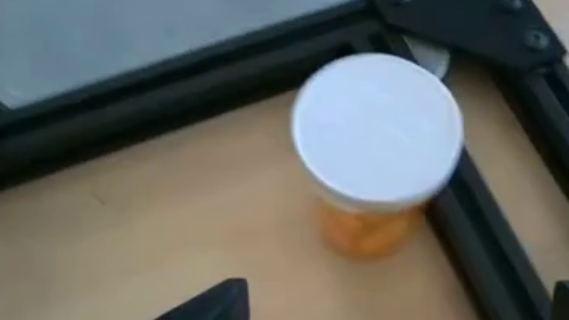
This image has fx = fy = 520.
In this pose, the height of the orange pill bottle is 6.7 cm.
